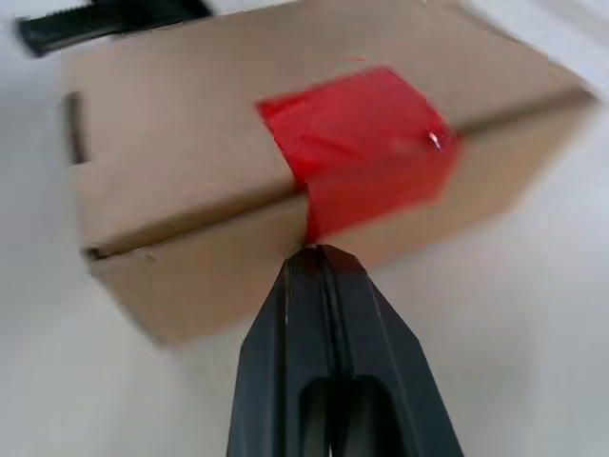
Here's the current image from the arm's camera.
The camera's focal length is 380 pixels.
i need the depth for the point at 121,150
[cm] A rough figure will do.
9
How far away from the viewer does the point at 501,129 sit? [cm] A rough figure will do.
9
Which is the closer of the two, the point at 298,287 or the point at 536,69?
point at 298,287
